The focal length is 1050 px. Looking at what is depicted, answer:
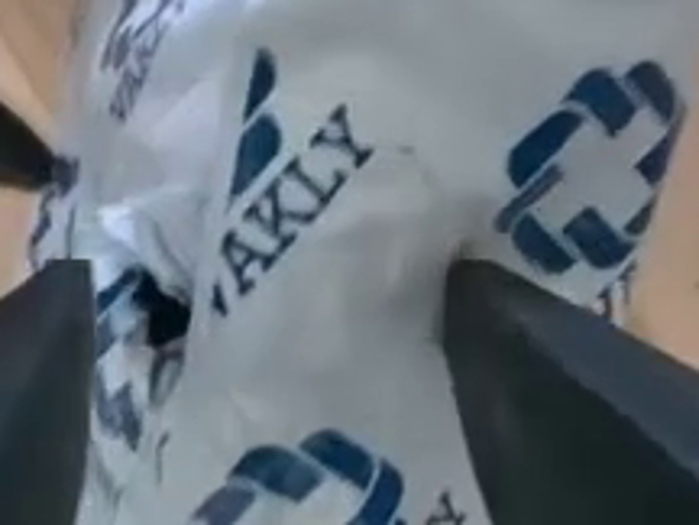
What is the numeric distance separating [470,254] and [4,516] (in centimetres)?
5.8

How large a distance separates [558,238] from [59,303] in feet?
0.179

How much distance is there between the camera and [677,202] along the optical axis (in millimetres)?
178

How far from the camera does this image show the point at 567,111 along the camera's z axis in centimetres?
11.3

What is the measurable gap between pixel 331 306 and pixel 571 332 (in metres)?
0.029

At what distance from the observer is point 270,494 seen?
117 millimetres

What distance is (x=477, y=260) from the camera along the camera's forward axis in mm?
109

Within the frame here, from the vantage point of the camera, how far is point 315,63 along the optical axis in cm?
10.6

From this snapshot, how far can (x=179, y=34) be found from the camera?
123mm

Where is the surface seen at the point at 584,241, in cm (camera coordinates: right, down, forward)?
(2.5, -0.3, 11.8)

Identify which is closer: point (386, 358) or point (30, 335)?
point (30, 335)

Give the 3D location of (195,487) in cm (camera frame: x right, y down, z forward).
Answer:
(-1.7, 2.5, 11.8)

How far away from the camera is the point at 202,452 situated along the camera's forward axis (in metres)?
0.116

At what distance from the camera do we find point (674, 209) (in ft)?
0.585

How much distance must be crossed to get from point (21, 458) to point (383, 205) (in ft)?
0.162

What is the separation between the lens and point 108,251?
4.94 inches

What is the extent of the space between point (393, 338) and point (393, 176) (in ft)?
0.058

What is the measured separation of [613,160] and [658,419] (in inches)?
1.80

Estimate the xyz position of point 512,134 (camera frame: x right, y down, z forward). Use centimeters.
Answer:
(1.6, -1.3, 11.2)
